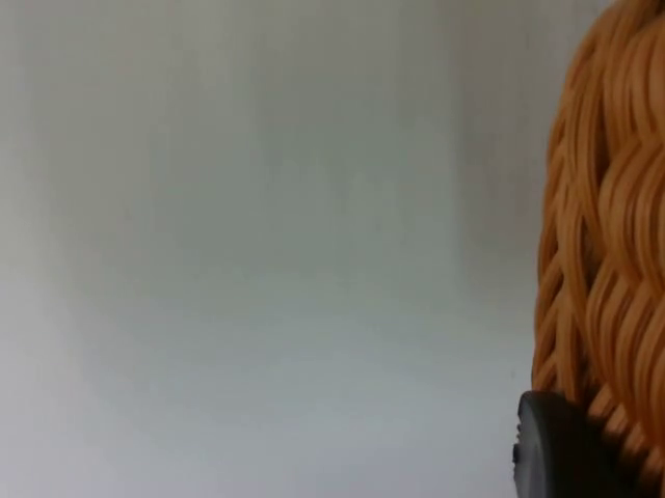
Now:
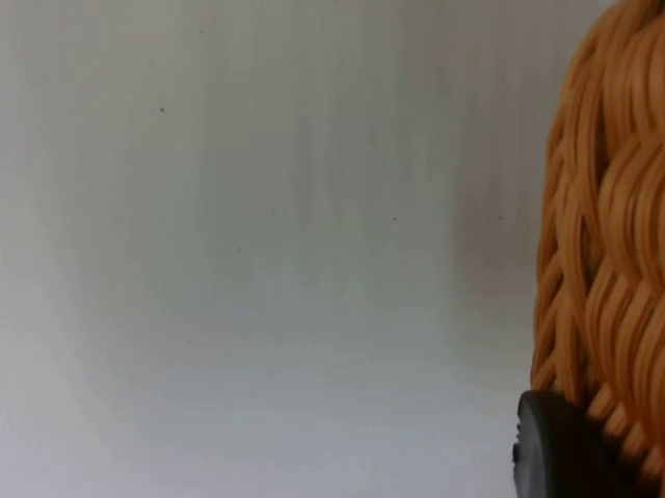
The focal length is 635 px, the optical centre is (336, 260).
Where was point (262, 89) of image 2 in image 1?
[219, 182]
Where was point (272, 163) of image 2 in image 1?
[235, 243]
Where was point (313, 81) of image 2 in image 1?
[266, 168]
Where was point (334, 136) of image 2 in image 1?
[290, 213]
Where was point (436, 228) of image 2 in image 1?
[396, 282]
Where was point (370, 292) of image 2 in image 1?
[337, 344]
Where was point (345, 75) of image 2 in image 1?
[296, 159]
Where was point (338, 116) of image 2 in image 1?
[292, 196]
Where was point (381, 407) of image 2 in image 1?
[357, 444]
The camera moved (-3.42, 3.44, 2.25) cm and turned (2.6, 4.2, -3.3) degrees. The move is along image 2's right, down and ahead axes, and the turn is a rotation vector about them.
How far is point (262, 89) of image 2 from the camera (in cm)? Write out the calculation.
Same point in image 1: (219, 182)
Lens distortion: small
Without the rotation = (219, 182) rotated by (-2.6, -4.2, 3.3) degrees = (175, 202)
Disparity in y = 202 - 89 = 113 px
Pixels from centre = 202 - 260 = -58 px
Depth = (focal length * move down - pixels from centre * move ahead) / disparity = (635 * 3.44 - (-58) * 2.25) / 113 = (2184.4 - (-130.5)) / 113 = 2314.9 / 113 = 20.5 cm
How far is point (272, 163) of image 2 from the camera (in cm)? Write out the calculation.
Same point in image 1: (235, 243)
Lens distortion: small
Without the rotation = (235, 243) rotated by (-2.6, -4.2, 3.3) degrees = (187, 265)
Disparity in y = 265 - 163 = 102 px
Pixels from centre = 265 - 260 = 5 px
Depth = (focal length * move down - pixels from centre * move ahead) / disparity = (635 * 3.44 - 5 * 2.25) / 102 = (2184.4 - 11.25) / 102 = 2173.15 / 102 = 21.3 cm
